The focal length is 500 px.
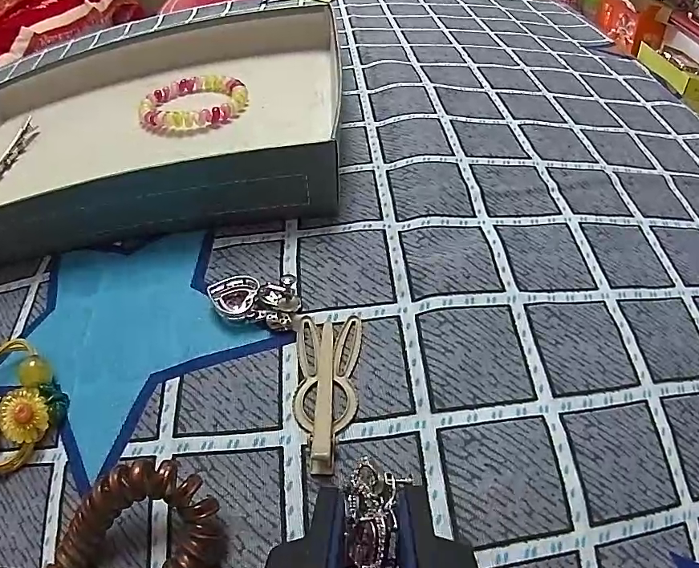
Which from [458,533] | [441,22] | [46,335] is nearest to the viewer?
[458,533]

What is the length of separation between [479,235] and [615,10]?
234.7 centimetres

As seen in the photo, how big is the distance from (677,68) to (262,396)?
1.970 m

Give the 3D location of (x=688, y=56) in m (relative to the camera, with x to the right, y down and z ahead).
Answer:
(1.367, -1.039, 1.549)

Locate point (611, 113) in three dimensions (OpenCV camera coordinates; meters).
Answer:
(0.165, -0.118, 0.275)

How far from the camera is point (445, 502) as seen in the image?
0.121m

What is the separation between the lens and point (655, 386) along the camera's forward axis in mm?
141

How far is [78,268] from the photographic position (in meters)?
0.194

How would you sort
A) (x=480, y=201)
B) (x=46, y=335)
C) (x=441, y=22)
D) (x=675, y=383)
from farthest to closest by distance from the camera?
(x=441, y=22) > (x=480, y=201) > (x=46, y=335) > (x=675, y=383)

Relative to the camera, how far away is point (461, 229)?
195 millimetres

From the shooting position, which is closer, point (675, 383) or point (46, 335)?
point (675, 383)

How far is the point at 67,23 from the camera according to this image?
4.671 ft

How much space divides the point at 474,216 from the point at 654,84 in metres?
0.252

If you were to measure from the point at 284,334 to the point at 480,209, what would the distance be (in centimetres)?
9.9

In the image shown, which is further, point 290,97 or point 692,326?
point 290,97

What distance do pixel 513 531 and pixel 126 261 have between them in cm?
17.6

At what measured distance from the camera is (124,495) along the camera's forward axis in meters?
0.107

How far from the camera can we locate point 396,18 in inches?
15.70

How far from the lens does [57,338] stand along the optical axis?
168 millimetres

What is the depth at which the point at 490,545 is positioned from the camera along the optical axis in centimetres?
11.1

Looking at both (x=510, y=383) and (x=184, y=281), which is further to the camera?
(x=184, y=281)

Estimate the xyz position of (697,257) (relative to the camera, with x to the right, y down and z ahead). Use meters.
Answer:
(0.157, -0.020, 0.185)

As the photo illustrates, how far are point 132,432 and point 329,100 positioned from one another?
21.0 centimetres
